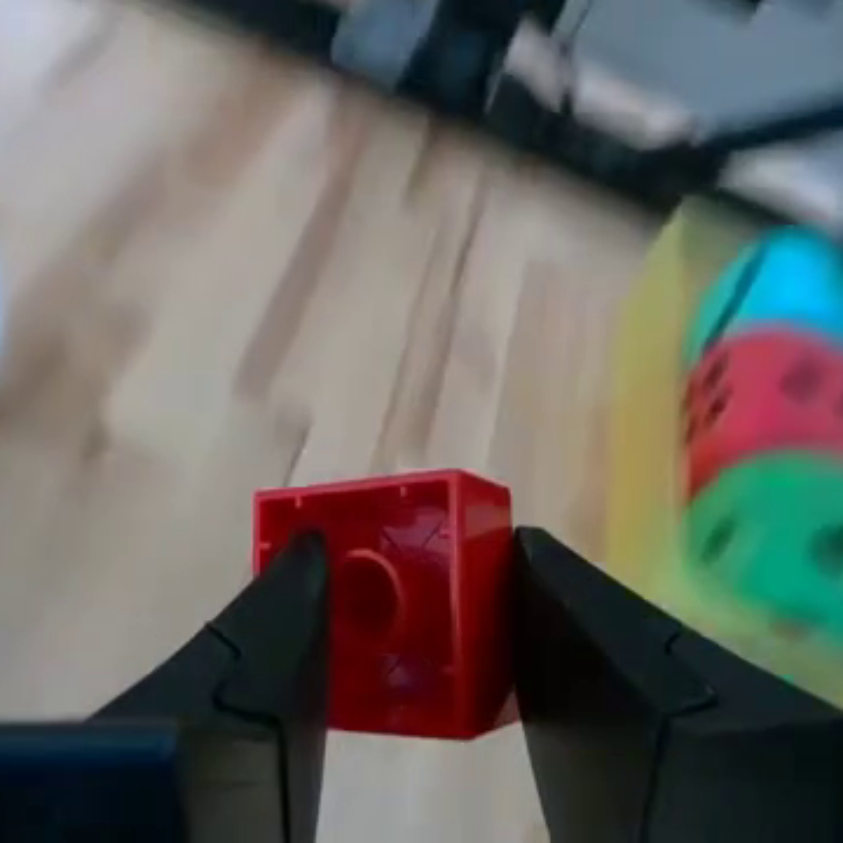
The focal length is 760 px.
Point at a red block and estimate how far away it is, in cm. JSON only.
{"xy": [415, 528], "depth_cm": 9.4}
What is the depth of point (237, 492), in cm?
32.7
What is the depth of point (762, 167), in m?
0.602
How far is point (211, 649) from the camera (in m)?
0.070
